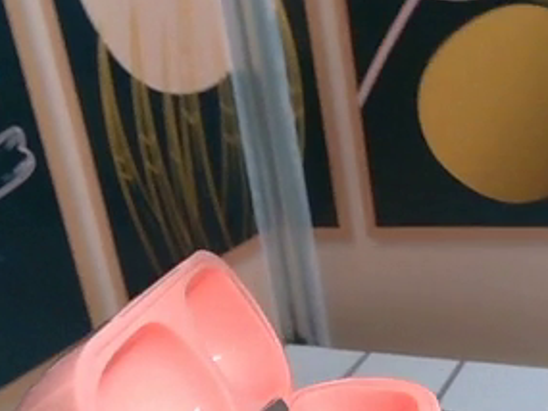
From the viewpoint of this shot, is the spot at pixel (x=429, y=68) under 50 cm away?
no
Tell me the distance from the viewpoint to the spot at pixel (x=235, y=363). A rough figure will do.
9 cm
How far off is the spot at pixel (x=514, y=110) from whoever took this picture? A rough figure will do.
69 cm
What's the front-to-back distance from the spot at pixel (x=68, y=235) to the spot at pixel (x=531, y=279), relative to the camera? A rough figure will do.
11 cm
